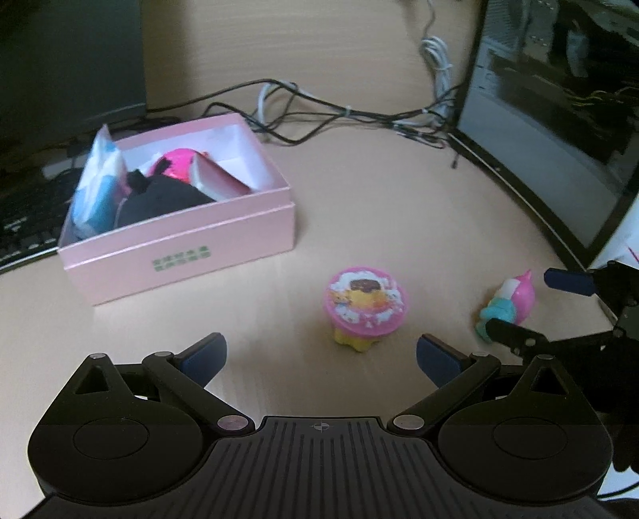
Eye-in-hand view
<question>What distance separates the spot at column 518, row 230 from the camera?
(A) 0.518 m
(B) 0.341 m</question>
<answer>B</answer>
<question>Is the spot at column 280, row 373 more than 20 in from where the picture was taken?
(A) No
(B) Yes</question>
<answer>A</answer>
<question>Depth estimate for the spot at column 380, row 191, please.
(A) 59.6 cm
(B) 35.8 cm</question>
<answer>B</answer>
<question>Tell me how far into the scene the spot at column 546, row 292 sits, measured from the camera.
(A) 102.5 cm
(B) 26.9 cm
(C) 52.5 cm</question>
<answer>B</answer>
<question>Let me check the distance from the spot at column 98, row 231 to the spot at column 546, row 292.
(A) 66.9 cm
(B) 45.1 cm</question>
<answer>B</answer>
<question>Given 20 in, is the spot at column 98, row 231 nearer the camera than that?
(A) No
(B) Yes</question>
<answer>B</answer>
